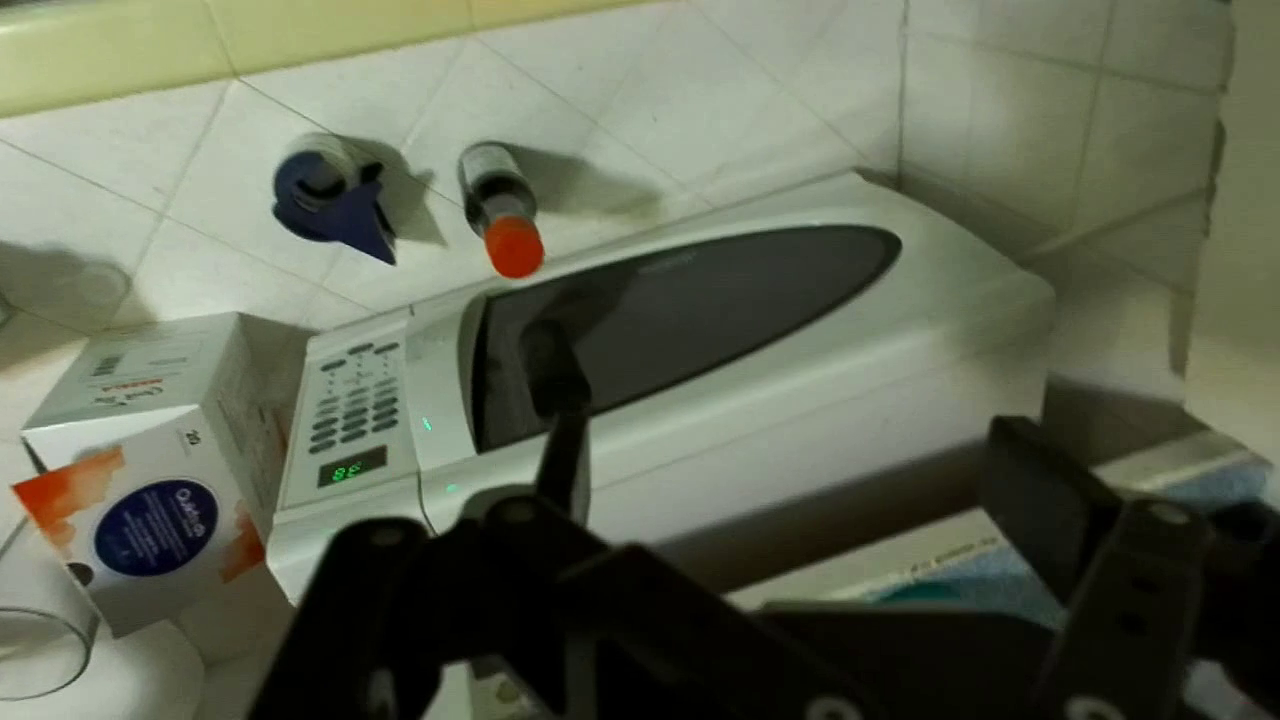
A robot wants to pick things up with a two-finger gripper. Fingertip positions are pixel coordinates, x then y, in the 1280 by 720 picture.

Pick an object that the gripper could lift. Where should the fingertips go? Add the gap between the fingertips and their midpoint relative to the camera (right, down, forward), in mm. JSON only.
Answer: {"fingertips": [[465, 245], [548, 213]], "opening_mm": 52, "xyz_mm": [-82, -80, 437]}

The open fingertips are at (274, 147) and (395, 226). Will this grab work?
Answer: No

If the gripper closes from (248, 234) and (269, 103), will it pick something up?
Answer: No

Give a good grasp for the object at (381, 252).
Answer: [[329, 244], [358, 136]]

